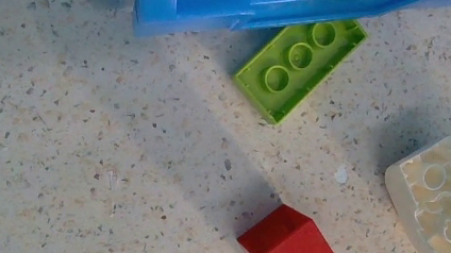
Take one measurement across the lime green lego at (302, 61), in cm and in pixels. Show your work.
Actual size ~ 3.0 cm
Edges: (276, 35), (321, 80)
Size in the image = sqrt((321 - 276)**2 + (80 - 35)**2) = 64 px
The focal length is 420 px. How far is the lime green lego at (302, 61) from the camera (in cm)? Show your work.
Distance = focal length * actual size / size in the image = 420 * 3.0 / 64 = 19.7 cm
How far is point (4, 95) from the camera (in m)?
0.184
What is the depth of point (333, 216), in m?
0.224
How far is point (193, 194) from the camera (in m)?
0.207
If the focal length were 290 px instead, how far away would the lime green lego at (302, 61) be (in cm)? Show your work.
Distance = focal length * actual size / size in the image = 290 * 3.0 / 64 = 13.6 cm
